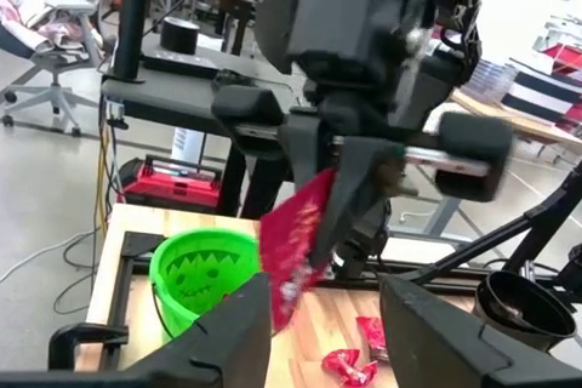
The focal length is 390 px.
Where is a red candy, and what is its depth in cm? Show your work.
Pixel: (338, 363)
Edges: (334, 351), (368, 383)
Size in the image = sqrt((368 - 334)^2 + (383 - 351)^2) = 47 px
Actual size: about 6.1 cm
Depth = focal length * actual size / size in the image = 390 * 6.1 / 47 = 50.6 cm
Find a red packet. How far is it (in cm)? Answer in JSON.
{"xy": [292, 222], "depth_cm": 21.0}
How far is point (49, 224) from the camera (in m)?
1.824
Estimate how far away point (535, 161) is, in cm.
520.4
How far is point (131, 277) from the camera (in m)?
0.561
